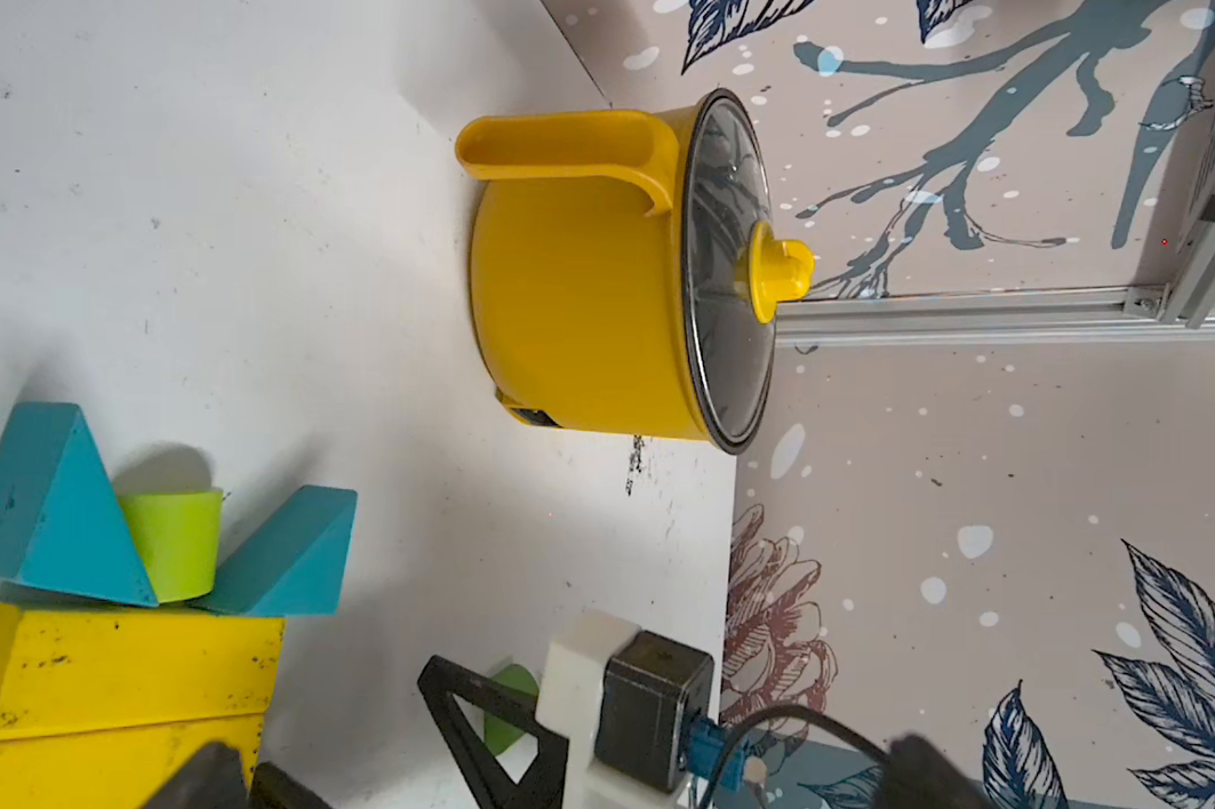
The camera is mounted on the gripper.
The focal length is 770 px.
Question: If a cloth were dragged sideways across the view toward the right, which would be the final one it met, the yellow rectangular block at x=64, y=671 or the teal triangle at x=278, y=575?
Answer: The teal triangle

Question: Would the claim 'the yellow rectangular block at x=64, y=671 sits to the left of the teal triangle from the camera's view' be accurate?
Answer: Yes

